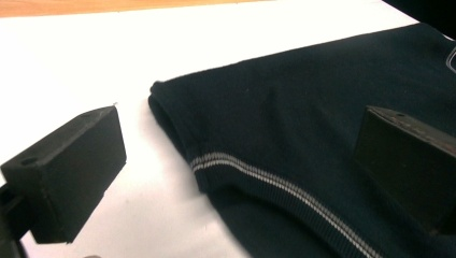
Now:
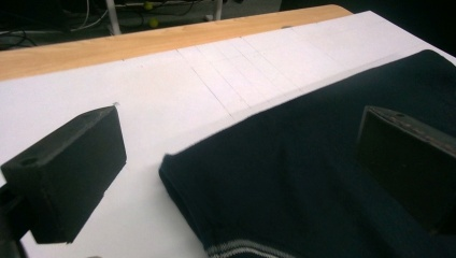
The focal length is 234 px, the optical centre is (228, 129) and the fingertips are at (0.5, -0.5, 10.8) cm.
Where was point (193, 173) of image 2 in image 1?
[182, 97]
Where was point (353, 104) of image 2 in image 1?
[344, 64]
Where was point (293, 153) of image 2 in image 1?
[282, 95]
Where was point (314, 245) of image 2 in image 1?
[298, 170]
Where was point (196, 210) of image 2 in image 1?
[183, 127]
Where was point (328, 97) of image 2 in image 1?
[320, 54]
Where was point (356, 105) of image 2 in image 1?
[348, 65]
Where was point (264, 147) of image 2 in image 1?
[254, 87]
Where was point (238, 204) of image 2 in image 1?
[224, 127]
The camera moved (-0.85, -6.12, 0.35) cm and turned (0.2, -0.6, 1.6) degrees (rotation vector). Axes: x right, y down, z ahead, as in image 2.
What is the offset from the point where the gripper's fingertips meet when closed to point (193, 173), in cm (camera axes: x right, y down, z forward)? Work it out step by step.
Match in image 1: (182, 97)
Lens distortion: small
With the camera's turn undone = (182, 97) rotated by (-0.2, 0.6, -1.6) degrees = (184, 99)
Parallax in y = 99 - 173 = -74 px
Pixels from centre = 99 - 129 = -30 px
Depth = (focal length * move down - pixels from centre * move ahead) / parallax = (234 * (-6.12) - (-30) * 0.35) / (-74) = (-1432.08 - (-10.5)) / (-74) = -1421.58 / (-74) = 19.2 cm
Right of the camera = (x - centre x) * depth / focal length = (193 - 228) * 19.2 / 234 = -2.9 cm
Down from the camera = (y - centre y) * depth / focal length = (173 - 129) * 19.2 / 234 = 3.6 cm
Offset = (right, down, depth) - fingertips = (-2.9, 3.6, 19.2) - (0.5, -0.5, 10.8) = (-3.4, 4.1, 8.4) cm
Between the fingers? no
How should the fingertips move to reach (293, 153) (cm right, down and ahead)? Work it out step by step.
Match in image 1: (282, 95)
Lens distortion: small
With the camera's turn undone = (282, 95) rotated by (-0.2, 0.6, -1.6) degrees = (284, 94)
Parallax in y = 94 - 153 = -59 px
Pixels from centre = 94 - 129 = -35 px
Depth = (focal length * move down - pixels from centre * move ahead) / parallax = (234 * (-6.12) - (-35) * 0.35) / (-59) = (-1432.08 - (-12.25)) / (-59) = -1419.83 / (-59) = 24.1 cm
Right of the camera = (x - centre x) * depth / focal length = (293 - 228) * 24.1 / 234 = 6.7 cm
Down from the camera = (y - centre y) * depth / focal length = (153 - 129) * 24.1 / 234 = 2.5 cm
Offset = (right, down, depth) - fingertips = (6.7, 2.5, 24.1) - (0.5, -0.5, 10.8) = (6.2, 3.0, 13.3) cm
Between the fingers? no
